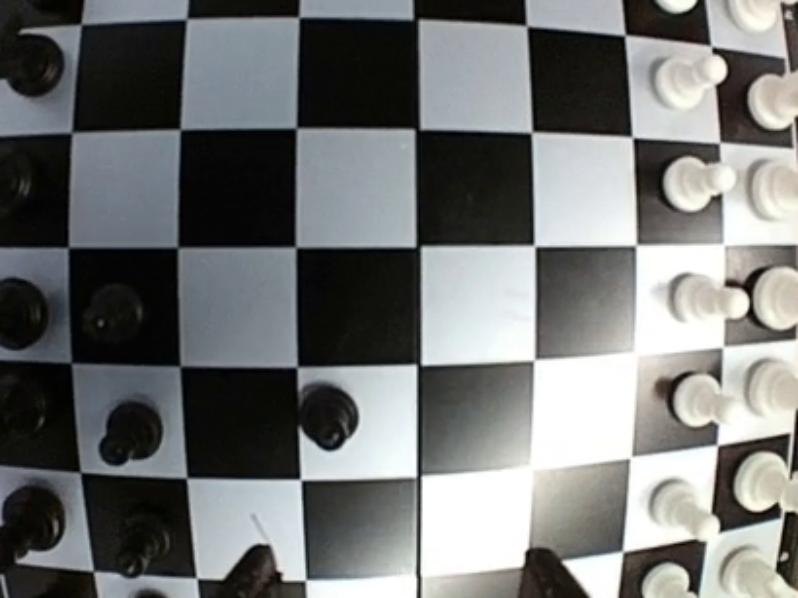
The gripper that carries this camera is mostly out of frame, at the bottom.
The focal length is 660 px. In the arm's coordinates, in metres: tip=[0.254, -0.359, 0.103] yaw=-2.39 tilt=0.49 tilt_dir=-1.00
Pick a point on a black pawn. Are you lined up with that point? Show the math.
Black pawn: at (327, 410)
Spot straight below the gripper: (373, 453)
Offset right in the picture ≈ -0.012 m
Offset up in the picture ≈ 0.013 m
Picture right, in the arm's axes = (cos(yaw), sin(yaw)) = (cos(-2.39), sin(-2.39)) = (-0.731, -0.683)
Picture up, in the arm's axes = (-sin(yaw), cos(yaw)) = (0.683, -0.731)
Move = offset right · picture right + offset up · picture up = -0.012 · (-0.731, -0.683) + 0.013 · (0.683, -0.731) = (0.018, -0.001) m
Target = tip + move = (0.254, -0.359) + (0.018, -0.001) = (0.272, -0.360) m
Distance to move = √(0.018² + (-0.001)²) = 0.018 m
Lined up (within 0.02 m)? 0.018 < 0.02, so yes
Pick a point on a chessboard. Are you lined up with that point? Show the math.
Chessboard: at (341, 141)
Spot straight below the gripper: (373, 453)
Offset right in the picture ≈ -0.009 m
Offset up in the picture ≈ 0.084 m
Picture right, in the arm's axes = (cos(yaw), sin(yaw)) = (cos(-2.39), sin(-2.39)) = (-0.731, -0.683)
Picture up, in the arm's axes = (-sin(yaw), cos(yaw)) = (0.683, -0.731)
Move = offset right · picture right + offset up · picture up = -0.009 · (-0.731, -0.683) + 0.084 · (0.683, -0.731) = (0.064, -0.055) m
Target = tip + move = (0.254, -0.359) + (0.064, -0.055) = (0.318, -0.414) m
Distance to move = √(0.064² + (-0.055)²) = 0.084 m
Lined up (within 0.02 m)? 0.084 ≥ 0.02, so no
